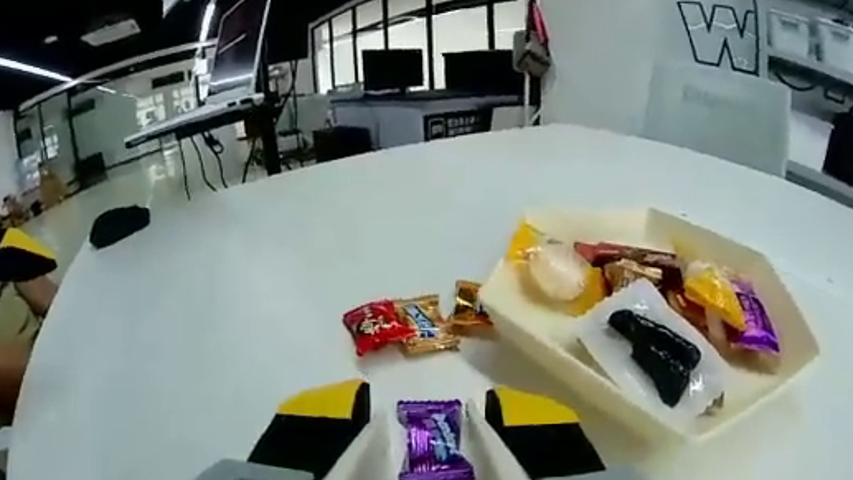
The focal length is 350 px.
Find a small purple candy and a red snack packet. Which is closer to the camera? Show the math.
Small purple candy: at (433, 464), depth ≈ 10.7 cm
Red snack packet: at (375, 324), depth ≈ 17.3 cm
Depths: 10.7 < 17.3
Closer: small purple candy
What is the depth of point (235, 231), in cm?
32.7
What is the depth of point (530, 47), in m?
2.131
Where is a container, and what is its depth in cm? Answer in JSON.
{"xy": [558, 352], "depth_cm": 12.1}
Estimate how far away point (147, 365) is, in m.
0.150
